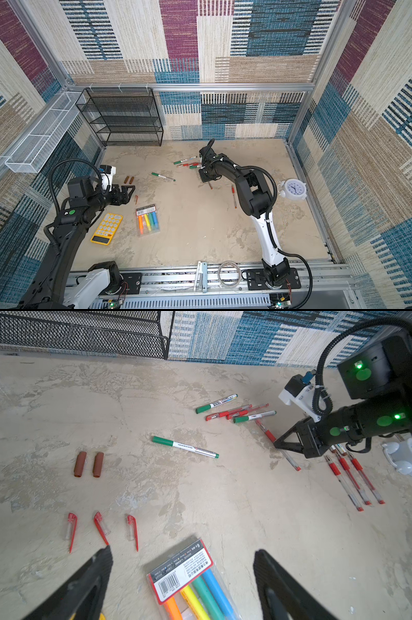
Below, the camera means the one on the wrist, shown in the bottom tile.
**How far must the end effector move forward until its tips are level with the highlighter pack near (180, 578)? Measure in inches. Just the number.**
3.4

